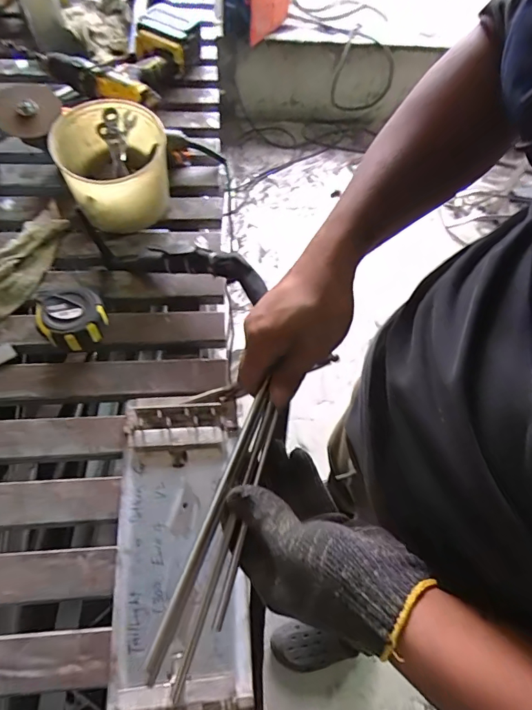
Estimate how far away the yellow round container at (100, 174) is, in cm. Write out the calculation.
Edge pixels: (108, 99), (108, 232)
Physical size: about 20.2 cm
Apparent size = 232 - 99 = 133 px
Focal length: about 440 px
Distance = focal length * physical size / apparent size = 440 * 20.2 / 133 = 66.8 cm
